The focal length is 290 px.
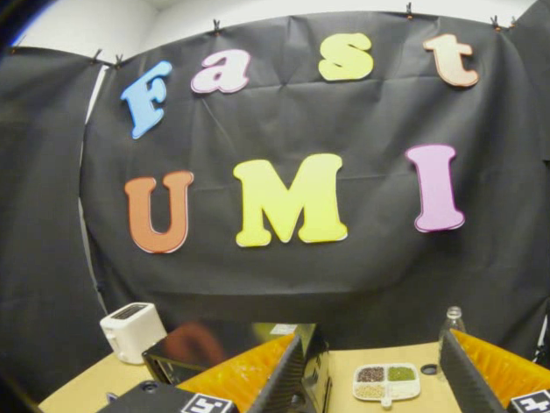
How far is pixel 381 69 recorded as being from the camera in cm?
84.1

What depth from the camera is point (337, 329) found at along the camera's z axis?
0.788 metres

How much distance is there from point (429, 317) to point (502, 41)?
1.335 meters

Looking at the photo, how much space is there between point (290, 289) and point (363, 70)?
884 mm

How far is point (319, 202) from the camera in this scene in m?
0.854

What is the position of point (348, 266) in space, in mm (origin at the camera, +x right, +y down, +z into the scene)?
(215, 204, 802)

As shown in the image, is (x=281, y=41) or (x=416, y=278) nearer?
(x=416, y=278)

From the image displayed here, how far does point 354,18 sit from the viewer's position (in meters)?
0.885

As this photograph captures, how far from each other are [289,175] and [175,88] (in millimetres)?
650

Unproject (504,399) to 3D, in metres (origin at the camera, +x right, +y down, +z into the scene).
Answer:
(0.071, 0.077, 0.048)

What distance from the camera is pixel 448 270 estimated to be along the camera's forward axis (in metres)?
0.722

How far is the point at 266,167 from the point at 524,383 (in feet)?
2.904

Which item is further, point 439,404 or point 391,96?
point 391,96

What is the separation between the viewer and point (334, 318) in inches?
31.23

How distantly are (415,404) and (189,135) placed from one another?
3.666 feet

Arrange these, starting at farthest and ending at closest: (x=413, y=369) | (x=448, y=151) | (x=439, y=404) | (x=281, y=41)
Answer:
(x=281, y=41) > (x=448, y=151) > (x=413, y=369) > (x=439, y=404)

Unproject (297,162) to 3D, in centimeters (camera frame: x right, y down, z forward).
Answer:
(6.7, -15.7, 88.3)

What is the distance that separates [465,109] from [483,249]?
0.559 metres

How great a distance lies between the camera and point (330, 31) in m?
0.899

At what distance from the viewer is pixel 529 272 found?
62.3 cm

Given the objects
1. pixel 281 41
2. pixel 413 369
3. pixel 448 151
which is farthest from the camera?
pixel 281 41

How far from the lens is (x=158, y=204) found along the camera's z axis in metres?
0.963

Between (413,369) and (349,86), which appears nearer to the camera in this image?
(413,369)
